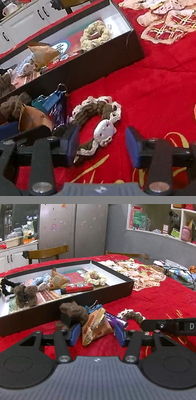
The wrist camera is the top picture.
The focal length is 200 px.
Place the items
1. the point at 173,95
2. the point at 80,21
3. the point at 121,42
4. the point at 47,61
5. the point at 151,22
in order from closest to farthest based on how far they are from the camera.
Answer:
the point at 173,95 < the point at 121,42 < the point at 151,22 < the point at 47,61 < the point at 80,21

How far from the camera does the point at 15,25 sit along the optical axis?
1783mm

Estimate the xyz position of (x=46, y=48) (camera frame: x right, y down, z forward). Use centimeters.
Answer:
(-9.4, -8.8, 35.0)

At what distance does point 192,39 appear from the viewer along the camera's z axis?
22.6cm

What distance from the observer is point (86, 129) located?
20.6 centimetres

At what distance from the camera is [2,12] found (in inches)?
72.83

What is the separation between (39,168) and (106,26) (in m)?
0.335

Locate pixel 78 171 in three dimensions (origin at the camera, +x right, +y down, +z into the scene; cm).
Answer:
(-1.8, 6.7, 17.2)

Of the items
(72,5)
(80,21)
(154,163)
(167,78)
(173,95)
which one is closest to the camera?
(154,163)

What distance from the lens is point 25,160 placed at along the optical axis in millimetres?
89

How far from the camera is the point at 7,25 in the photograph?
1.772m

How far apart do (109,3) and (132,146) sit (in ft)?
1.232

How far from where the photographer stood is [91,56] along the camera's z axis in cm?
24.3

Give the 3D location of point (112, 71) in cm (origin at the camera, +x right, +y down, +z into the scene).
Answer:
(1.9, -3.4, 25.8)

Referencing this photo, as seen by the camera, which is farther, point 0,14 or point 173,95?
point 0,14

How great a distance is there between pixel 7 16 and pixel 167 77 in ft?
6.434

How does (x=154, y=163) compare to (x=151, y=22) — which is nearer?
(x=154, y=163)

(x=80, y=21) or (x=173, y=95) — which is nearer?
(x=173, y=95)

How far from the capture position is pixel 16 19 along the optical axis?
1743 millimetres

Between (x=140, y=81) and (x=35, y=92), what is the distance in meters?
0.141

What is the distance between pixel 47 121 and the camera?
206mm

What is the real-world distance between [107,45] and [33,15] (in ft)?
5.825

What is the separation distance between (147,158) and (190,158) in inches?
0.79
